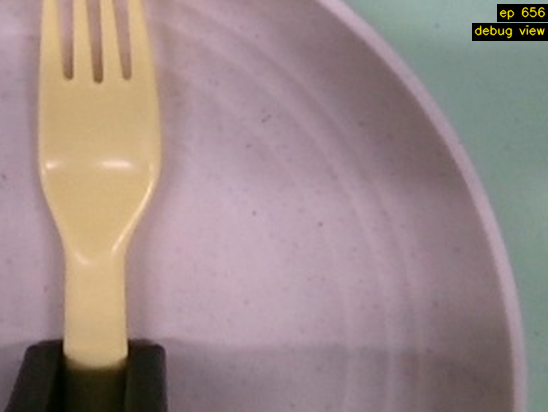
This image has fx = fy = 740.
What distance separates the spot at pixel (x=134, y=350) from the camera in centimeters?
approx. 15.6 cm
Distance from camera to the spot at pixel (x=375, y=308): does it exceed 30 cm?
no
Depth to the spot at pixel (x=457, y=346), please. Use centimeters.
approx. 16.4 cm
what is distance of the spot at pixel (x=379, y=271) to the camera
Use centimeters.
approx. 16.8 cm
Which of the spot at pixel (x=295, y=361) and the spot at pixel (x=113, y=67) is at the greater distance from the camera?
the spot at pixel (x=295, y=361)
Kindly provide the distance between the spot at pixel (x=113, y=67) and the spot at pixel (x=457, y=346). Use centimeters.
approx. 9.1 cm
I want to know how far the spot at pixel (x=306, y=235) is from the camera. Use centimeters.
approx. 16.7 cm
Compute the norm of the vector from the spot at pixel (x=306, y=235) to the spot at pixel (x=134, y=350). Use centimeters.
approx. 4.5 cm
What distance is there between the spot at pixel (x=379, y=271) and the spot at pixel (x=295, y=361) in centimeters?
approx. 2.7 cm
